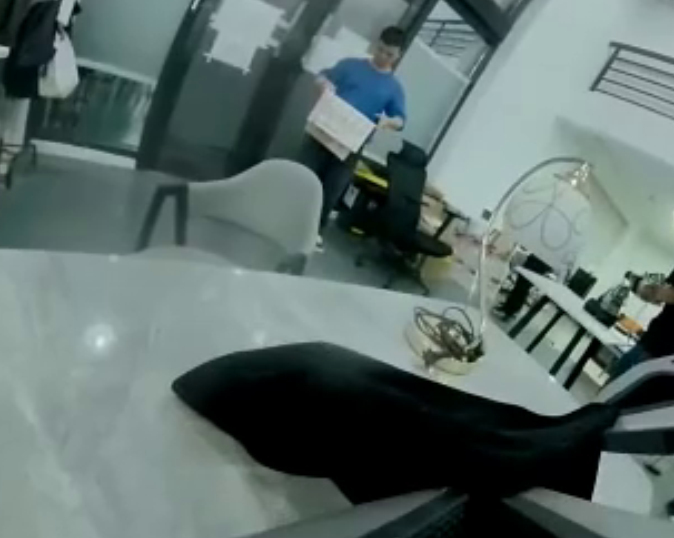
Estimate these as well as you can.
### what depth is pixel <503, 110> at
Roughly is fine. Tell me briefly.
In camera coordinates, pixel <503, 110> has a depth of 3.17 metres.

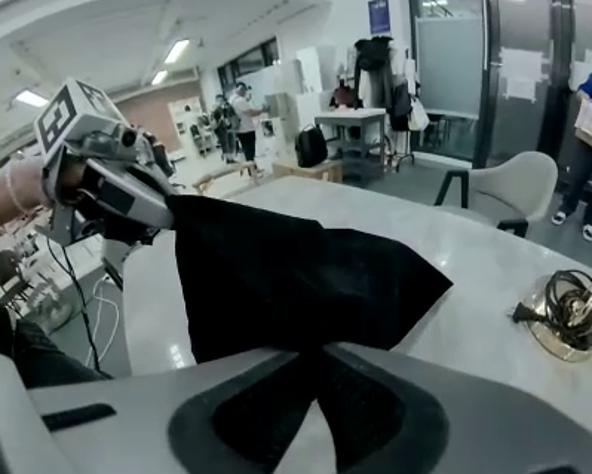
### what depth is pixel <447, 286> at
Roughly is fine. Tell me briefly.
In camera coordinates, pixel <447, 286> has a depth of 0.30 metres.

